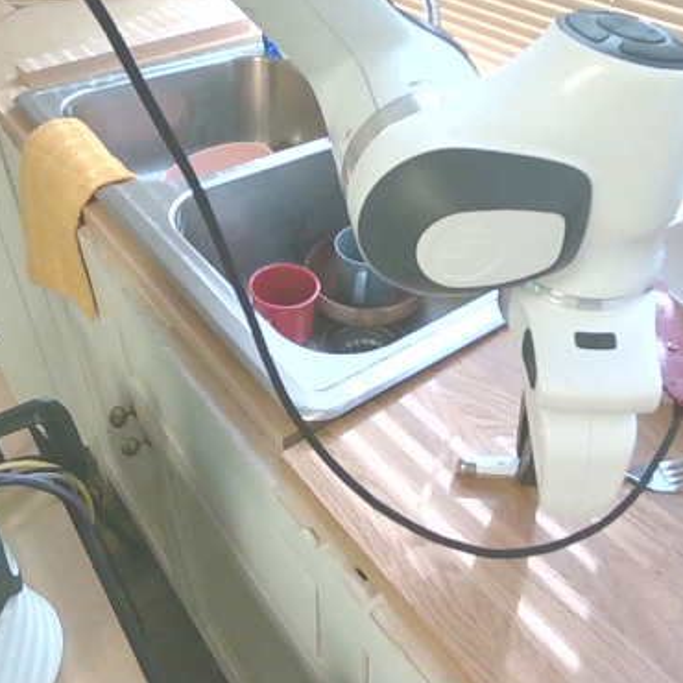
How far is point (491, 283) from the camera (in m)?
0.349
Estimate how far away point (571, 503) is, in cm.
40.1
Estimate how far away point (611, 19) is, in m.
0.343
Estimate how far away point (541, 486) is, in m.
0.401
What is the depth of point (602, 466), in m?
0.385
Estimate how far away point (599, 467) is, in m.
0.386
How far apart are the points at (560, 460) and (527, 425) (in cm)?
13.7
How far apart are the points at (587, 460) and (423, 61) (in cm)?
22.8
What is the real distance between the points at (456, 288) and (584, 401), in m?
0.092
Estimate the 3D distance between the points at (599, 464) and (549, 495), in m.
0.035
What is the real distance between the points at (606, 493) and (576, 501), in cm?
1.6
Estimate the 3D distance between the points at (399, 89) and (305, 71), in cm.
7.0
